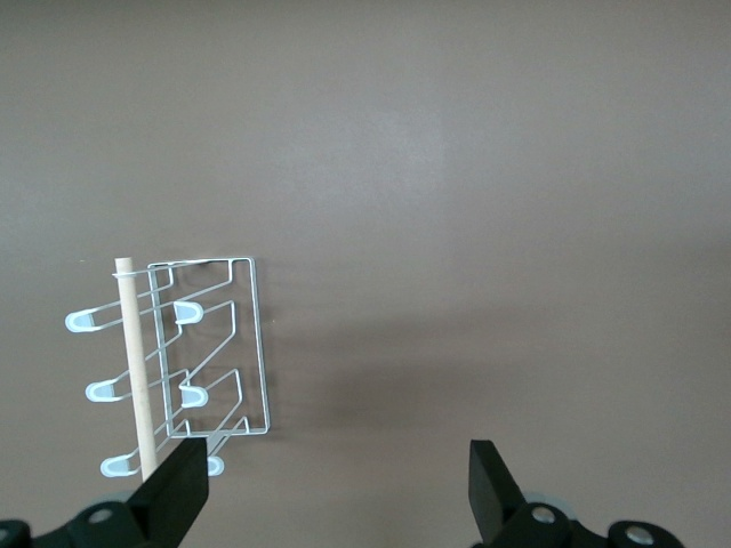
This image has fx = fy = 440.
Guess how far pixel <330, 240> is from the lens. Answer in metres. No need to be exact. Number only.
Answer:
0.54
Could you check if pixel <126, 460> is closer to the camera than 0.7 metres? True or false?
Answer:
true
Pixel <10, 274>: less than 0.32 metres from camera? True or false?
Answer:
false
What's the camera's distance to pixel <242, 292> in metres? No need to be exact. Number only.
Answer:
0.55
